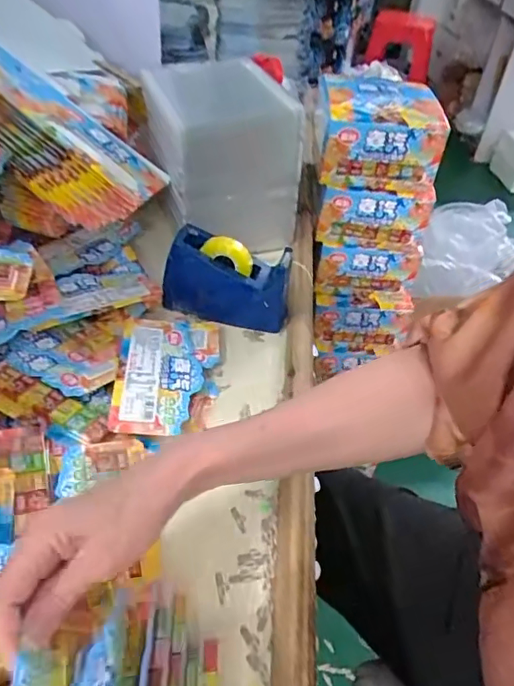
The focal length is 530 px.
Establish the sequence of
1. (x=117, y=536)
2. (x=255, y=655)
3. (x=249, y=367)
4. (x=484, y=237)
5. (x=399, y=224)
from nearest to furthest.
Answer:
1. (x=117, y=536)
2. (x=255, y=655)
3. (x=249, y=367)
4. (x=399, y=224)
5. (x=484, y=237)

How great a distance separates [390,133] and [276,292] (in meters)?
0.271

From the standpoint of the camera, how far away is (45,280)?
0.554 metres

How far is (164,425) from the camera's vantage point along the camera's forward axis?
0.465 metres

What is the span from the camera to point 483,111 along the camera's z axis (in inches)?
98.09

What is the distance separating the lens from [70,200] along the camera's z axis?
56.6 cm

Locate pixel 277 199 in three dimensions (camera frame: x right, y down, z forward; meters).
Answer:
(0.025, -0.177, 0.654)

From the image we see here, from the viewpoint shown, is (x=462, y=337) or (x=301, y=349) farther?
(x=301, y=349)

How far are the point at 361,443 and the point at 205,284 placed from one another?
0.271m

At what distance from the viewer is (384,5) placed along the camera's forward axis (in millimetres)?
2393

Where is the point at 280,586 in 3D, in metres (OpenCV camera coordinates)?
(0.016, 0.172, 0.375)

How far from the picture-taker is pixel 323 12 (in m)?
1.732

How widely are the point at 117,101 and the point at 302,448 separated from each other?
1.761ft

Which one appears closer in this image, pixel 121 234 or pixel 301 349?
pixel 301 349

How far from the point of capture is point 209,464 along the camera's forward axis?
32.8cm

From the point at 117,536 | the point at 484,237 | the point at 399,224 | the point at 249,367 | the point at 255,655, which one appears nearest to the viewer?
the point at 117,536

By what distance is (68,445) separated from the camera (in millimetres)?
442

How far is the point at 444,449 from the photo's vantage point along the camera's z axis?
36.2cm

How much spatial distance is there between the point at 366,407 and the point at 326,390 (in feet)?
0.096

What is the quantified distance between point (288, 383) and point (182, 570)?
7.99 inches

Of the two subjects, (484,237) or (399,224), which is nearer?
(399,224)

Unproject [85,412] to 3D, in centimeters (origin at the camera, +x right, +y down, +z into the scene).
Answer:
(-14.9, 6.0, 46.2)
